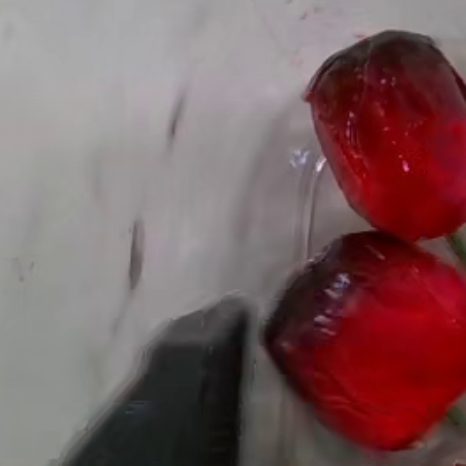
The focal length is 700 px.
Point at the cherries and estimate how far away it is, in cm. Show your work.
Location: (380, 336)
Edge pixels: (313, 262), (447, 410)
Size in pixels = √((447 - 313)² + (410 - 262)²) = 200 px
Actual size ≈ 2.7 cm
Distance from the camera = focal length · actual size / size in pixels = 700 · 2.7 / 200 = 9.5 cm
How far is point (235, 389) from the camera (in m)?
0.082
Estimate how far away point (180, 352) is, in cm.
7.8
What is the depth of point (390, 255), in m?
0.098
